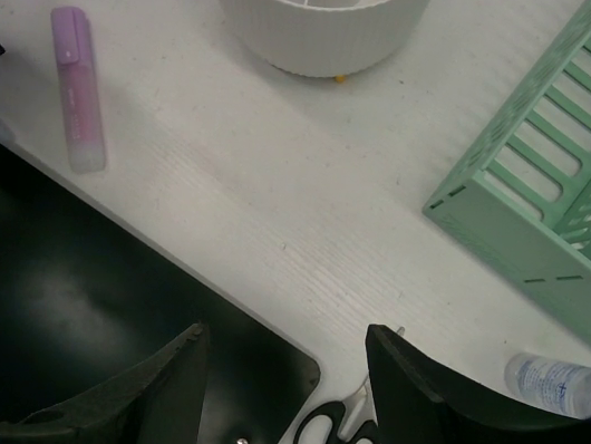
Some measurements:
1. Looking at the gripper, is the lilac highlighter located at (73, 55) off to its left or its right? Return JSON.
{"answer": "left"}
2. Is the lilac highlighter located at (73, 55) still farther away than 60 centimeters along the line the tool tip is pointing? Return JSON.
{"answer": false}
